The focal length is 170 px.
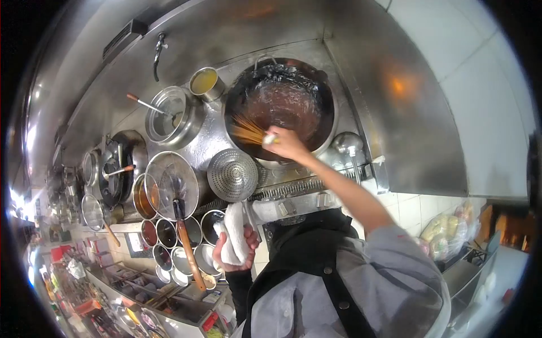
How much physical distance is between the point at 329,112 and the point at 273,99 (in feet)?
0.87

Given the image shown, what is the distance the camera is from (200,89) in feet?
2.80

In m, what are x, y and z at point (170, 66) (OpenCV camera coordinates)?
(-0.686, -0.700, 0.811)

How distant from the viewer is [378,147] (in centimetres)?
68.5

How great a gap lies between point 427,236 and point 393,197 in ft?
2.04

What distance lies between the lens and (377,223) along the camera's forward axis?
34.3 centimetres

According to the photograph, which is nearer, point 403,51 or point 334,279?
point 334,279

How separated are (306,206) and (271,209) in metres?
0.15

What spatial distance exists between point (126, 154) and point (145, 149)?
5.99 inches

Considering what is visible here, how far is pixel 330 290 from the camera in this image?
0.660 feet

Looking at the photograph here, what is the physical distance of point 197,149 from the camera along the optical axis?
0.89 m

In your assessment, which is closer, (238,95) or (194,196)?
(194,196)

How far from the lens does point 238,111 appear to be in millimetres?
720

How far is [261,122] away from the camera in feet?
2.44

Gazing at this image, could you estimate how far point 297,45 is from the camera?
77.7 centimetres

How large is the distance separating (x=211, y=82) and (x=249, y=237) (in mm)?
873

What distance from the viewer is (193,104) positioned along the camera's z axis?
797mm

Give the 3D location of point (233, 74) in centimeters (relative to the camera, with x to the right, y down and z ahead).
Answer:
(-25.5, -60.0, 90.5)

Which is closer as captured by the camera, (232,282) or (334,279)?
(334,279)

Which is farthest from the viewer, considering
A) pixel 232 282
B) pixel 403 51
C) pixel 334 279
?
pixel 403 51

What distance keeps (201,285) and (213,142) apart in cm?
71.0

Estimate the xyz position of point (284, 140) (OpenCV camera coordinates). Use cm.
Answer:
(2.5, -9.5, 49.6)

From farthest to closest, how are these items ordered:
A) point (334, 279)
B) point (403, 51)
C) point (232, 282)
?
point (403, 51)
point (232, 282)
point (334, 279)
